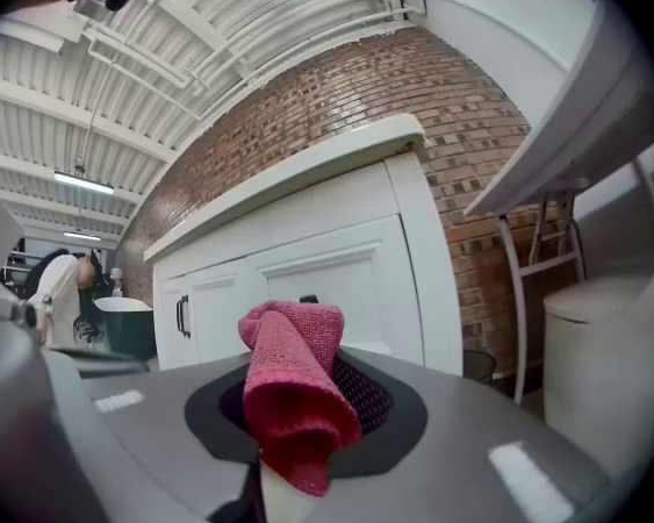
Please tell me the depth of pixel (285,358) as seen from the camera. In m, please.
0.062 meters or so.

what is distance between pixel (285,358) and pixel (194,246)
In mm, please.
Straight line: 539 millimeters.

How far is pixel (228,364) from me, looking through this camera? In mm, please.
73 millimeters from the camera.

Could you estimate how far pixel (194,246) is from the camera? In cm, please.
44.0 centimeters or so.

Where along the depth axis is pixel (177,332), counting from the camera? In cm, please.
45.9 centimeters.

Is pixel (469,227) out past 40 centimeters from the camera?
Yep.

